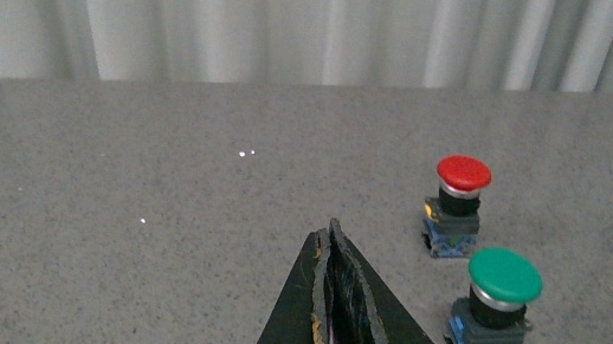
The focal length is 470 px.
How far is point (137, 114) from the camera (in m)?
0.597
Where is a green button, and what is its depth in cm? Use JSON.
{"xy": [505, 276], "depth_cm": 25.2}
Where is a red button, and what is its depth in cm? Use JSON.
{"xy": [463, 173], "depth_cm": 33.8}
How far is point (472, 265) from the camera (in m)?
0.262
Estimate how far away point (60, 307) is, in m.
0.324
